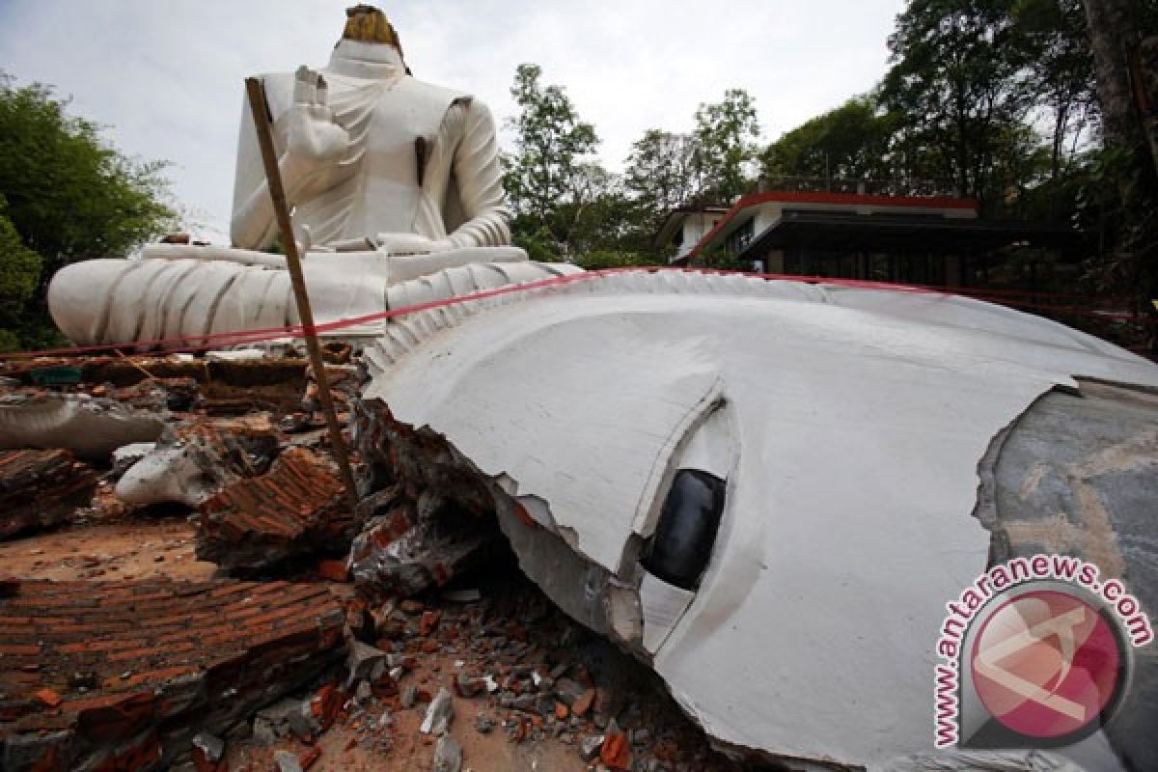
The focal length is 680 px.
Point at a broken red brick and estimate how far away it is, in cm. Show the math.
Pixel: (276, 515)
Edges: (197, 541), (342, 492)
Size in the image = √((342 − 197)² + (541 − 492)²) = 153 px
Actual size ≈ 88.6 cm
Distance from the camera = focal length × actual size ÷ size in the image = 680 × 88.6 ÷ 153 = 393.8 cm
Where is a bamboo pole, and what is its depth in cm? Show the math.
Pixel: (297, 283)
Edges: (249, 77), (353, 509)
Size in the image = √((353 − 249)² + (509 − 77)²) = 444 px
Actual size ≈ 244.9 cm
Distance from the camera = focal length × actual size ÷ size in the image = 680 × 244.9 ÷ 444 = 375.1 cm
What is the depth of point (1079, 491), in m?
2.332
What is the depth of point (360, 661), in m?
3.034
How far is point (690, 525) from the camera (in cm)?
247.8
